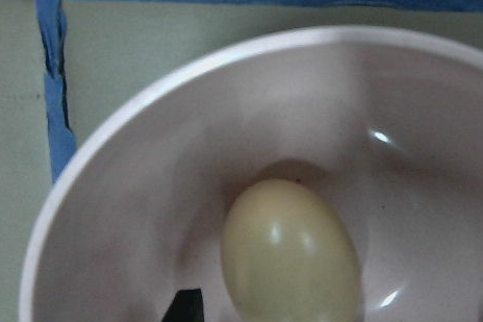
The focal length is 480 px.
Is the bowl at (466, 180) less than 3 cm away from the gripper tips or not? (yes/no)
No

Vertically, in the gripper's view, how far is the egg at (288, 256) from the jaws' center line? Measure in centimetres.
2.1 cm up

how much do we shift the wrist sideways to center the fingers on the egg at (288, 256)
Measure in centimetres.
1.8 cm to the left

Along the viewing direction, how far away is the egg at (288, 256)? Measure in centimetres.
Approximately 14.4 cm

